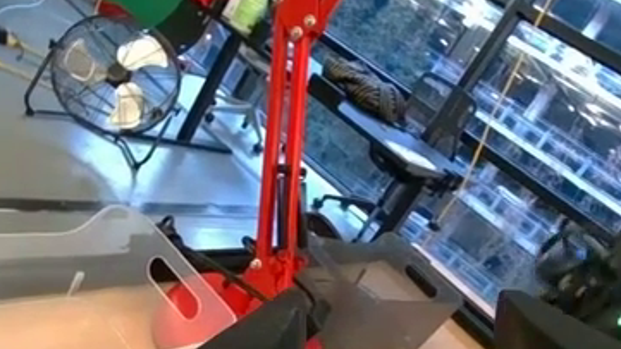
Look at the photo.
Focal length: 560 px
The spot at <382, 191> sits 387.8 centimetres from the camera.
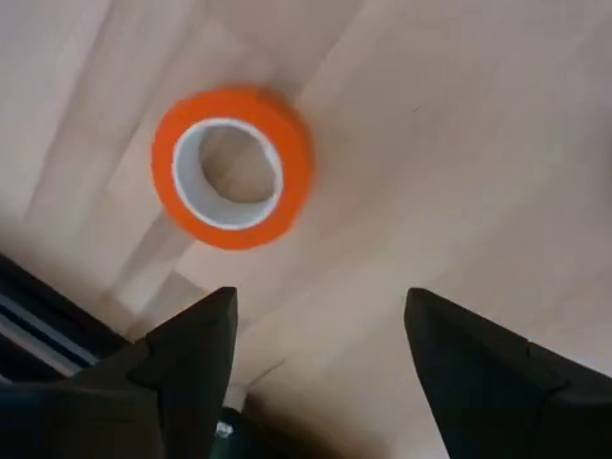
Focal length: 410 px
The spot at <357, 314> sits 19.5 centimetres from the camera.
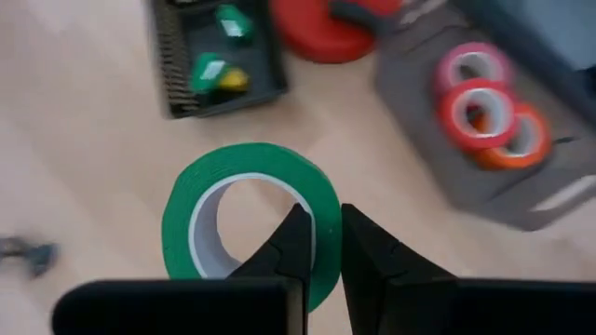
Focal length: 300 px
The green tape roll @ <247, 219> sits 30.3 centimetres from the camera.
